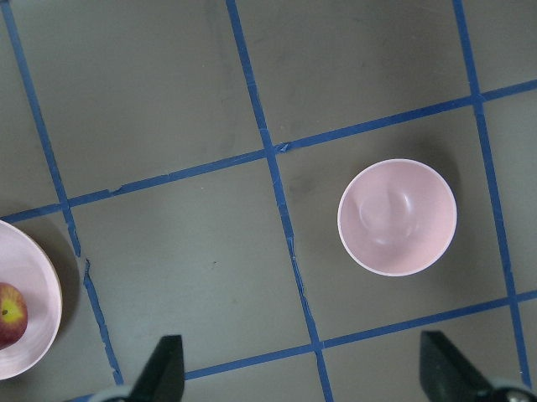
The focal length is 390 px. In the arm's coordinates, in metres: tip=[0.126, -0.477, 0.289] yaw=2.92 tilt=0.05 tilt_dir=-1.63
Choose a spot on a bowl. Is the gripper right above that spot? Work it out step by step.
Bowl: pixel (398, 207)
Where the gripper would land: (285, 239)
Offset right in the image ≈ 0.126 m
Offset up in the image ≈ 0.035 m
Image right, in the arm's axes = (cos(yaw), sin(yaw)) = (cos(2.92), sin(2.92)) = (-0.976, 0.220)
Image up, in the arm's axes = (-sin(yaw), cos(yaw)) = (-0.220, -0.976)
Move = offset right × image right + offset up × image up = 0.126 × (-0.976, 0.220) + 0.035 × (-0.220, -0.976) = (-0.131, -0.006) m
Target = tip + move = (0.126, -0.477) + (-0.131, -0.006) = (-0.005, -0.483) m
Length of the move = √((-0.131)² + (-0.006)²) = 0.131 m
Lined up (within 0.02 m)? 0.131 ≥ 0.02, so no
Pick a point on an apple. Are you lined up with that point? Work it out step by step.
Apple: pixel (13, 311)
Where the gripper would land: (285, 239)
Offset right in the image ≈ -0.297 m
Offset up in the image ≈ -0.068 m
Image right, in the arm's axes = (cos(yaw), sin(yaw)) = (cos(2.92), sin(2.92)) = (-0.976, 0.220)
Image up, in the arm's axes = (-sin(yaw), cos(yaw)) = (-0.220, -0.976)
Move = offset right × image right + offset up × image up = -0.297 × (-0.976, 0.220) + (-0.068) × (-0.220, -0.976) = (0.305, 0.001) m
Target = tip + move = (0.126, -0.477) + (0.305, 0.001) = (0.431, -0.476) m
Length of the move = √(0.305² + 0.001²) = 0.305 m
Lined up (within 0.02 m)? 0.305 ≥ 0.02, so no
